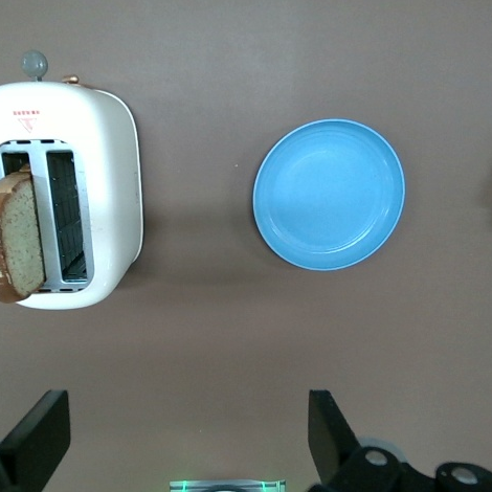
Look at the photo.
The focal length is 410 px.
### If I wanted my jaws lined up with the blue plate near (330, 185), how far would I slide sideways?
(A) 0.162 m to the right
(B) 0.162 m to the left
A

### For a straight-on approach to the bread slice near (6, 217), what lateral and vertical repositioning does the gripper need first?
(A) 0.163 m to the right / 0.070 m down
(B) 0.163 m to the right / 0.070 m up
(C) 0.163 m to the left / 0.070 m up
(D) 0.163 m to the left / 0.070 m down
C

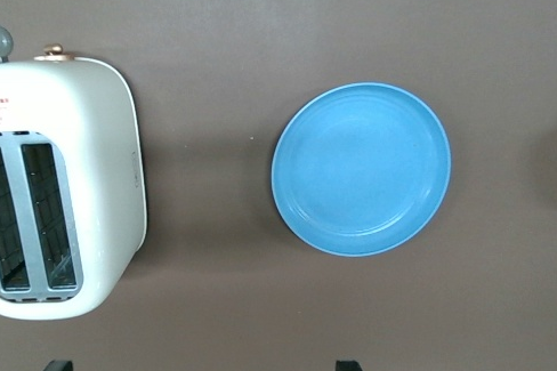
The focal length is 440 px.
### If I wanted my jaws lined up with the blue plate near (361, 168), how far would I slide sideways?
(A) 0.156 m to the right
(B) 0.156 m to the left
A

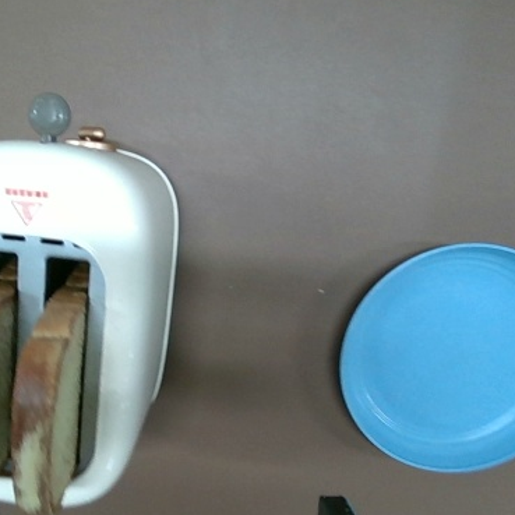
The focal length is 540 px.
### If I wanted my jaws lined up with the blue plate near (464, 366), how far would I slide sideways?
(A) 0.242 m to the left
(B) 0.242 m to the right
B

